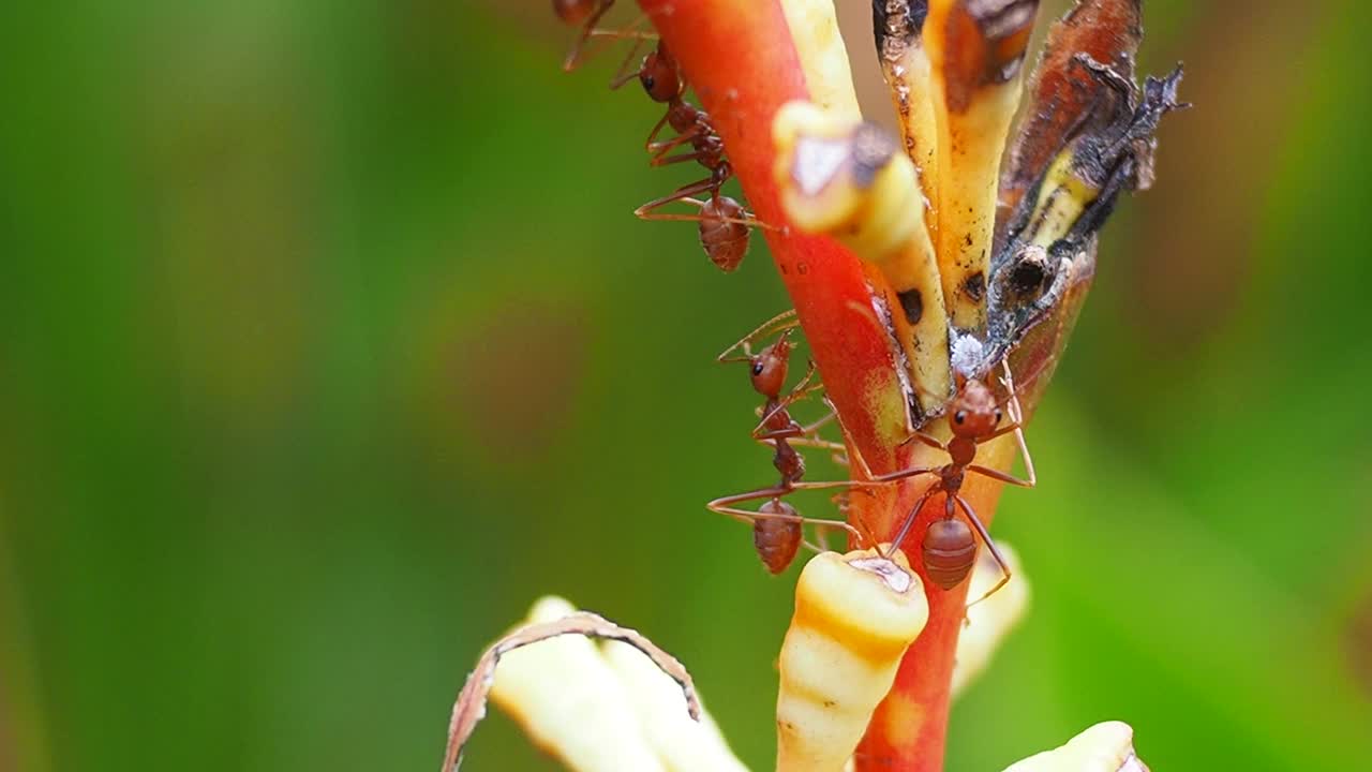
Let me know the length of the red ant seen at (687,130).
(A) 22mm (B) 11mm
(B) 11mm
